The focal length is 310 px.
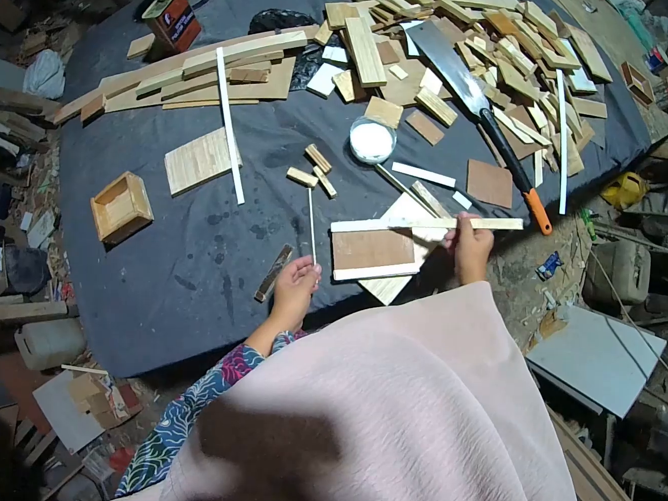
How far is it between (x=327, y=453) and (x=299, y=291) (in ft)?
0.925

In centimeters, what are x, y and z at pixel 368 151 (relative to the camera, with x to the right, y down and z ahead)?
(6.5, -18.5, 55.9)

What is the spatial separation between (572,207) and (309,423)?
1.797m

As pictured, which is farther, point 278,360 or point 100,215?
point 100,215

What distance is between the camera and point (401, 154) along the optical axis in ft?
1.955

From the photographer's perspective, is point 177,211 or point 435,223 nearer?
point 435,223

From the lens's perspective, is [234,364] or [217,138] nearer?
[234,364]

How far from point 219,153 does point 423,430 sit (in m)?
0.595

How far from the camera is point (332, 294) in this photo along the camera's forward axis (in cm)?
57.5

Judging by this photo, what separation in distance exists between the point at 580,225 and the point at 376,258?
1.506 meters

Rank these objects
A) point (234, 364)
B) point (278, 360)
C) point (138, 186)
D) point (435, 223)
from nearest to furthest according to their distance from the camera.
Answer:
point (278, 360)
point (234, 364)
point (435, 223)
point (138, 186)

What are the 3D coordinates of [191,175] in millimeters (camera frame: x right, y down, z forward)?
(-296, -155, 582)

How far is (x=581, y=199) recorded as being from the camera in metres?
1.300

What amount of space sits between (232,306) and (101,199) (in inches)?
15.32

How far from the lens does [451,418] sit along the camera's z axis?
20.6 centimetres

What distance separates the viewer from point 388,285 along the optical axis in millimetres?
562

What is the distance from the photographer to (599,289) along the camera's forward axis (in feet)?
3.700

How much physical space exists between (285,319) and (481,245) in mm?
311

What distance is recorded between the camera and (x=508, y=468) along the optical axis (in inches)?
5.59

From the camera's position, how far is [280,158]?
1.962ft

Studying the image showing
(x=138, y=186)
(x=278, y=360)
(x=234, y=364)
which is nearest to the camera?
(x=278, y=360)

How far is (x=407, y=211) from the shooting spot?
0.598m

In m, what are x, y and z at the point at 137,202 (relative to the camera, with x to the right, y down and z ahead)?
(-0.404, -0.097, 0.541)
